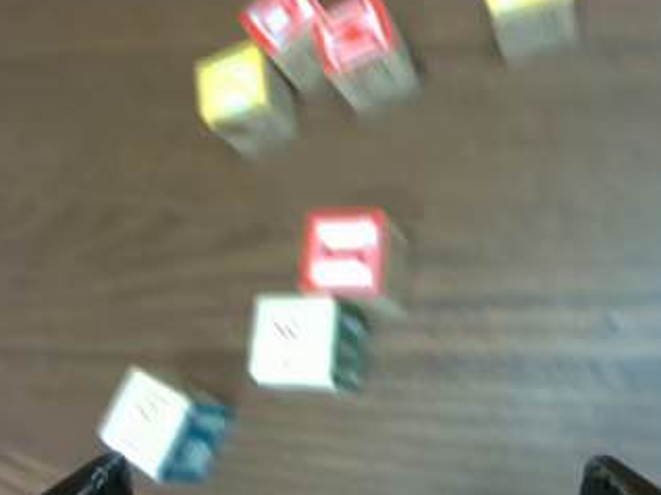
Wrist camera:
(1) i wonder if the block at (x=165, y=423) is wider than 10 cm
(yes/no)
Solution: no
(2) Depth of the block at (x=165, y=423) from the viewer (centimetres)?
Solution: about 24 cm
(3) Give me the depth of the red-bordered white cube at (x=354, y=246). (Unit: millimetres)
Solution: about 236 mm
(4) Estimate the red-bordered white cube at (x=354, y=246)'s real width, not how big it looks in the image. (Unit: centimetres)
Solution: about 4 cm
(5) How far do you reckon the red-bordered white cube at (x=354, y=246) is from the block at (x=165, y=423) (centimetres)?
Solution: about 9 cm
